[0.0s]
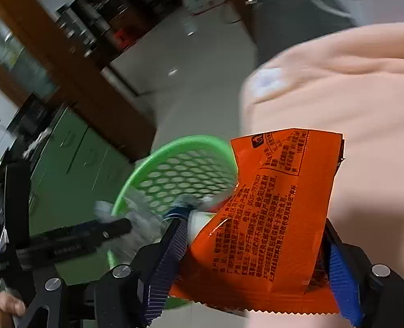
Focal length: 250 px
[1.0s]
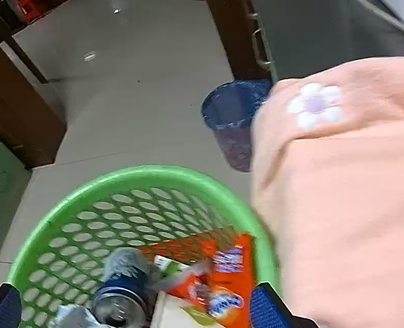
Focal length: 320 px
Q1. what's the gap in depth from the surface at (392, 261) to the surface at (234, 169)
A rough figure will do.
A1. 105cm

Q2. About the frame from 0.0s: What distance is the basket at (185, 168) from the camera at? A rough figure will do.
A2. 45cm

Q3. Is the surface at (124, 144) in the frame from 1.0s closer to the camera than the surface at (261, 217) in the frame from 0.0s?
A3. No

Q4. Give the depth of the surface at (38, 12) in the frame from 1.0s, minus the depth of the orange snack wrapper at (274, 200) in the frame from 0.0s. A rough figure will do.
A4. 382cm

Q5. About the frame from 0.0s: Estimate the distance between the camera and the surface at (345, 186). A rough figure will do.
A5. 18cm

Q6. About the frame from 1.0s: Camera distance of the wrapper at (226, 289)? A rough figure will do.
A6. 23cm

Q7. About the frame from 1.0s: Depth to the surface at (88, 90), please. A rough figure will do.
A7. 198cm

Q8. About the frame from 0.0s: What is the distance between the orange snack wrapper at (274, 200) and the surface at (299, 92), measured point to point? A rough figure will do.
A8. 21cm

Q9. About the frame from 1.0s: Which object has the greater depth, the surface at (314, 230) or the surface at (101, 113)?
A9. The surface at (101, 113)

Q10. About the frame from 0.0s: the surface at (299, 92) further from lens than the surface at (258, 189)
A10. Yes

